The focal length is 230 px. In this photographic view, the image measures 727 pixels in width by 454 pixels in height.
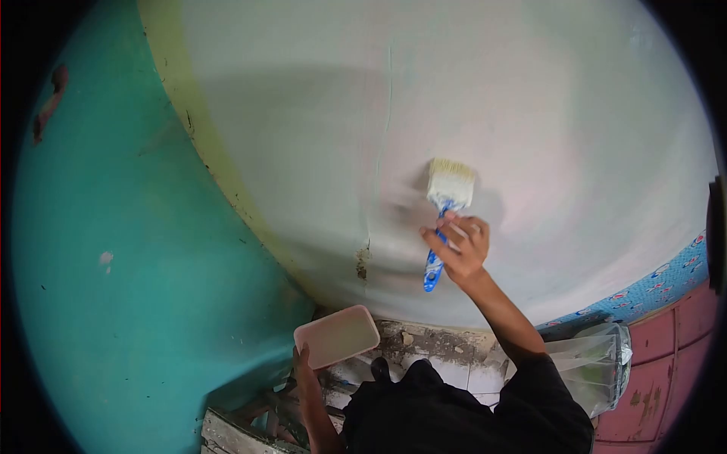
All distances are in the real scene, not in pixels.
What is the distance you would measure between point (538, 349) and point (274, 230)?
70.9 centimetres

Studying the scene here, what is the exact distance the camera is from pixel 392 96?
0.779ft

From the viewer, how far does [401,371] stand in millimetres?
1304

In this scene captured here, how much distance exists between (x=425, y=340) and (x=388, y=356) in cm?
26.5

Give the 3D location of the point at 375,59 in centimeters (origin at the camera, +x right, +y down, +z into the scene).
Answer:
(0.7, -18.9, 19.8)

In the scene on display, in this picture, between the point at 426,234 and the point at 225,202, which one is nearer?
the point at 426,234

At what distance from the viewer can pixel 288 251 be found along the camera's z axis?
2.497 ft

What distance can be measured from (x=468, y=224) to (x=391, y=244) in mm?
267

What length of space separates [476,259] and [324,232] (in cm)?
39.6

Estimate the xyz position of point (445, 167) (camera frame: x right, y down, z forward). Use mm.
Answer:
(105, -94, 300)

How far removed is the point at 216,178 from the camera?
0.456 m

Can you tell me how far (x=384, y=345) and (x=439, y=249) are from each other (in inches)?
50.85

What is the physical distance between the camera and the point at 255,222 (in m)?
0.612

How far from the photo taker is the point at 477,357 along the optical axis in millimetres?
1317

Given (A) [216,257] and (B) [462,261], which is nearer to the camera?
(B) [462,261]

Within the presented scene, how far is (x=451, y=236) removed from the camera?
0.284 meters

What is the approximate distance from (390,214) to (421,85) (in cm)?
26.4

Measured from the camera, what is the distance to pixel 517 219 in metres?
0.370

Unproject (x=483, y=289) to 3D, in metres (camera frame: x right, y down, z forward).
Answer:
(0.190, 0.088, 0.345)

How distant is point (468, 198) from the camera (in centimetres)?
29.8
